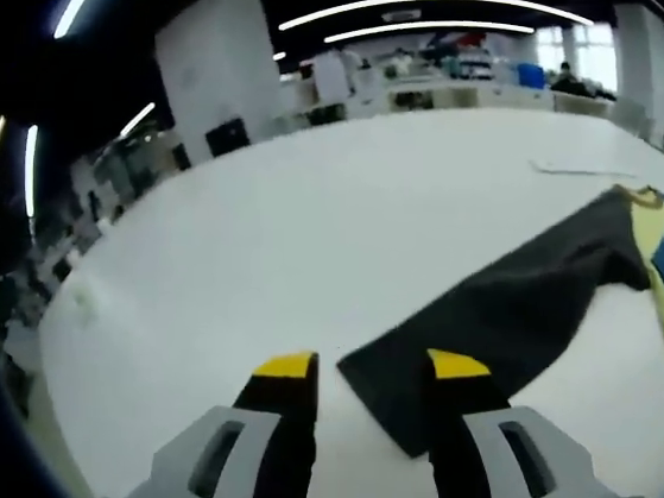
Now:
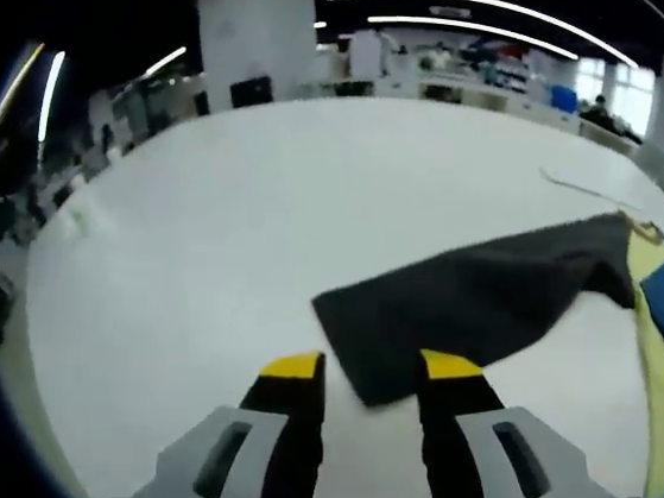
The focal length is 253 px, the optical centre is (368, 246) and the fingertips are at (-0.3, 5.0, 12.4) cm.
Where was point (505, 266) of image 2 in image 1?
[521, 283]
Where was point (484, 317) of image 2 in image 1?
[506, 346]
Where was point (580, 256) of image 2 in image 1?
[591, 252]
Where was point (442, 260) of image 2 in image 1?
[456, 294]
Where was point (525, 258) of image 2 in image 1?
[538, 268]
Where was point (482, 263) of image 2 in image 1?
[497, 289]
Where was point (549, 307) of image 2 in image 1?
[569, 314]
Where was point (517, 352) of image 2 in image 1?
[543, 371]
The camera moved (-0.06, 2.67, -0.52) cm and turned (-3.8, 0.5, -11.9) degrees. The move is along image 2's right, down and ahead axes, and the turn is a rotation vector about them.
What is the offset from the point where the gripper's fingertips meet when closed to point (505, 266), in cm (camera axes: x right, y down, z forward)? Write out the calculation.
Same point in image 1: (521, 283)
Lens distortion: too large to triangulate
Depth ≈ 17.3 cm
Right of the camera ≈ 10.5 cm
Down from the camera ≈ 1.5 cm
From the fingertips = (right, down, depth) - fingertips = (10.5, 1.5, 17.3) - (-0.3, 5.0, 12.4) = (10.8, -3.5, 4.9) cm
Between the fingers? no
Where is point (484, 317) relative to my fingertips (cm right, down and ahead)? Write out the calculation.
Same point in image 1: (506, 346)
Lens distortion: too large to triangulate
Depth ≈ 15.4 cm
Right of the camera ≈ 7.8 cm
Down from the camera ≈ 4.8 cm
From the fingertips = (right, down, depth) - fingertips = (7.8, 4.8, 15.4) - (-0.3, 5.0, 12.4) = (8.1, -0.2, 3.0) cm
Between the fingers? no
